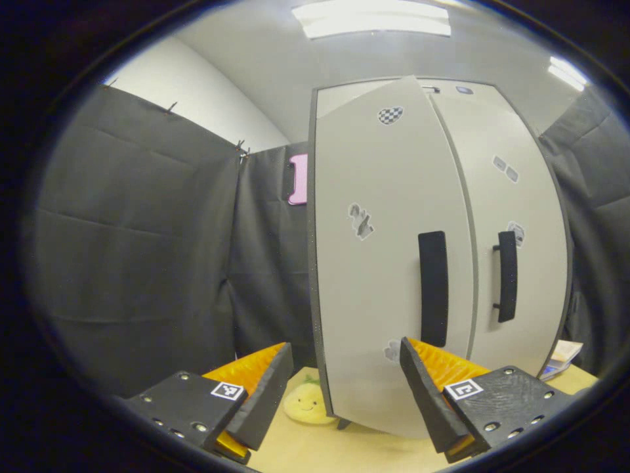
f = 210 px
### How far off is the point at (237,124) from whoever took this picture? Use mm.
1978 millimeters

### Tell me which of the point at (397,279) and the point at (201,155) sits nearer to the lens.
the point at (397,279)

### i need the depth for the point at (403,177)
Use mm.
313 millimeters

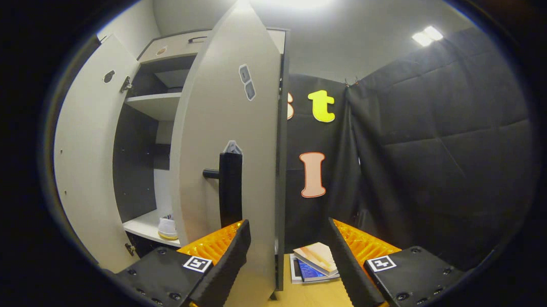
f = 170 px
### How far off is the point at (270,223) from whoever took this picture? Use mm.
328 millimeters

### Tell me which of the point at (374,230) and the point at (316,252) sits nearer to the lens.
the point at (316,252)

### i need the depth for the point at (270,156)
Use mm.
339 millimeters

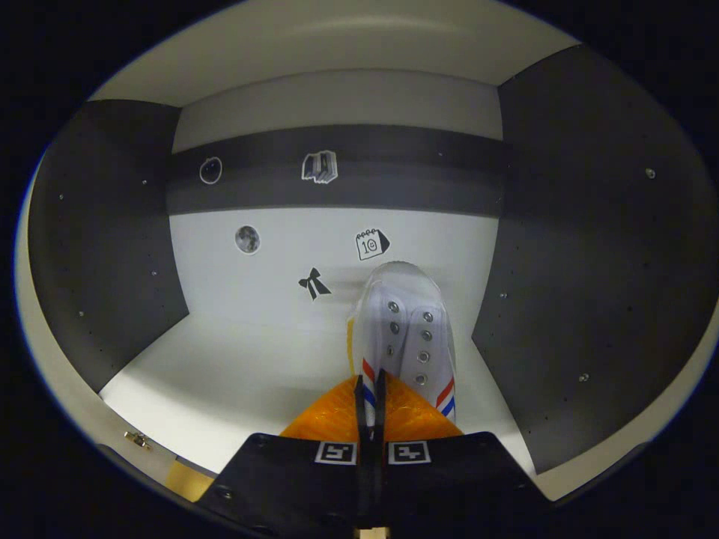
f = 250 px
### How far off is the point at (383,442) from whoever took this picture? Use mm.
69 millimeters

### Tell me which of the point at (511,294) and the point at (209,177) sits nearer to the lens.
the point at (511,294)

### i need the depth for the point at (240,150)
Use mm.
254 millimeters

